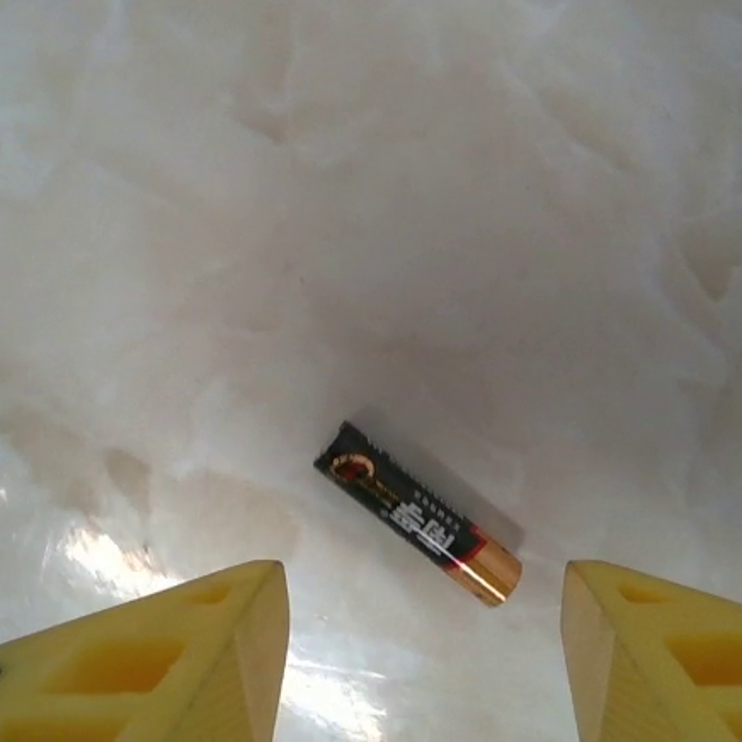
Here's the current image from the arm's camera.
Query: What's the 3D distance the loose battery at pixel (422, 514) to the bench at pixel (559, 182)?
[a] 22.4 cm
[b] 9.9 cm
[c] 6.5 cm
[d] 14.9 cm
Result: [c]
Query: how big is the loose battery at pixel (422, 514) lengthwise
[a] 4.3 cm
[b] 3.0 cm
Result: [a]
